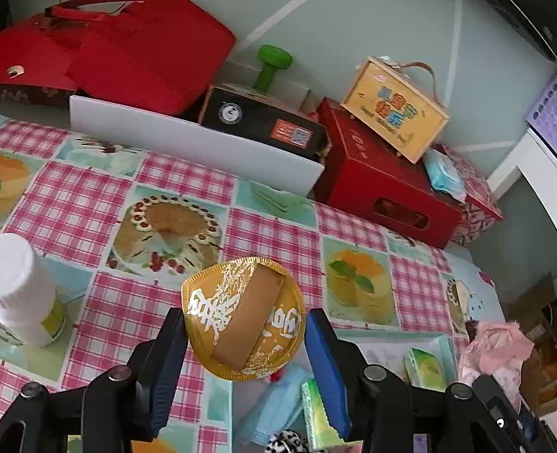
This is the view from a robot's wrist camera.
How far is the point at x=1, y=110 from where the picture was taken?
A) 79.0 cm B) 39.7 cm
B)
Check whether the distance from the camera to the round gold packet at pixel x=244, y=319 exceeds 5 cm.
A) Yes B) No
A)
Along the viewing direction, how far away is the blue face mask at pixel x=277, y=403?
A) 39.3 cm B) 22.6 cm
B)
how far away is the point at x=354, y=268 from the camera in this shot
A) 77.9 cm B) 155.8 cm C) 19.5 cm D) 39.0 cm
D)
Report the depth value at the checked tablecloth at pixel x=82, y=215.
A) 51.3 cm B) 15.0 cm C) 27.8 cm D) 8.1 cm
C)
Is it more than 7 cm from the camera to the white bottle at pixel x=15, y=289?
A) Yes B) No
A)
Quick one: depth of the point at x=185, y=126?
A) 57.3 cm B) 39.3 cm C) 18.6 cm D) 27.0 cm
B)
